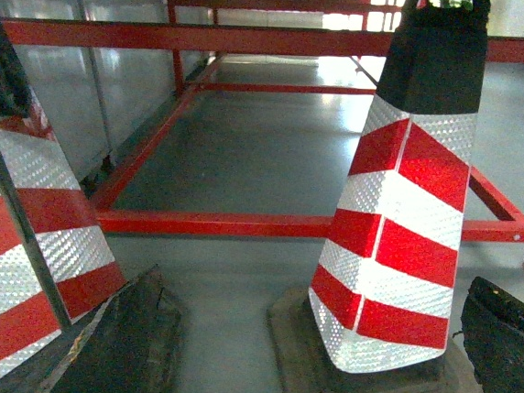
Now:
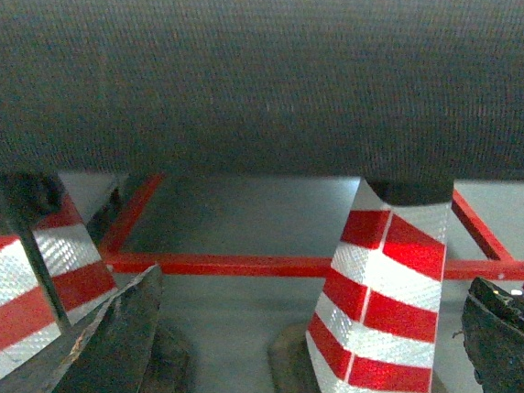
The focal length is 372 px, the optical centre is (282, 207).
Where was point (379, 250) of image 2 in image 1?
[395, 170]
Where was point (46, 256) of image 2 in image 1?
[10, 164]
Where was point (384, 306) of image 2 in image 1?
[399, 238]
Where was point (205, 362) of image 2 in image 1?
[199, 323]
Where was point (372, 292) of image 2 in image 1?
[386, 221]
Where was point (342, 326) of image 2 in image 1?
[350, 268]
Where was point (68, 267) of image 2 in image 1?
[38, 184]
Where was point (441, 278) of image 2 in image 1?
[463, 210]
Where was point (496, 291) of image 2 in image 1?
on the gripper
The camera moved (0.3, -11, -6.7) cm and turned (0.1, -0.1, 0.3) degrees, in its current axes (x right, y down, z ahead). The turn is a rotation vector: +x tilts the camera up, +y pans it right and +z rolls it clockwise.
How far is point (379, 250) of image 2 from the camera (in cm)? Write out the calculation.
Match in image 1: (395, 170)
Lens distortion: small
Without the rotation = (395, 170) rotated by (-0.1, 0.1, -0.3) degrees = (395, 170)
Parallax in y = 170 - 250 = -80 px
Pixels from centre = 170 - 207 = -37 px
Depth = (focal length * move down - pixels from centre * move ahead) / parallax = (372 * (-11) - (-37) * (-6.7)) / (-80) = (-4092 - 247.9) / (-80) = -4339.9 / (-80) = 54.2 cm
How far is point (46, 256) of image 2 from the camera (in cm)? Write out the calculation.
Match in image 1: (10, 164)
Lens distortion: small
Without the rotation = (10, 164) rotated by (-0.1, 0.1, -0.3) degrees = (11, 166)
Parallax in y = 166 - 256 = -90 px
Pixels from centre = 166 - 207 = -41 px
Depth = (focal length * move down - pixels from centre * move ahead) / parallax = (372 * (-11) - (-41) * (-6.7)) / (-90) = (-4092 - 274.7) / (-90) = -4366.7 / (-90) = 48.5 cm
